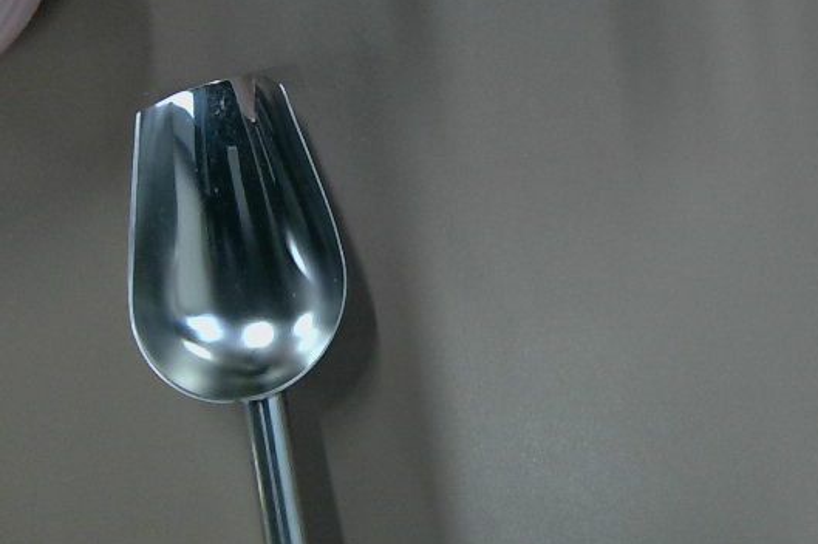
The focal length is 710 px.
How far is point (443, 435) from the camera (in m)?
0.350
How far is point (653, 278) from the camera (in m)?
0.341
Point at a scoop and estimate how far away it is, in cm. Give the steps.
Location: (238, 275)
Edges: (133, 327), (334, 332)
Apparent size = √((334 − 133)² + (332 − 327)²) = 201 px
Actual size ≈ 8.6 cm
Depth = focal length × actual size / apparent size = 710 × 8.6 / 201 = 30.4 cm
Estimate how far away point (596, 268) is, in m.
0.342
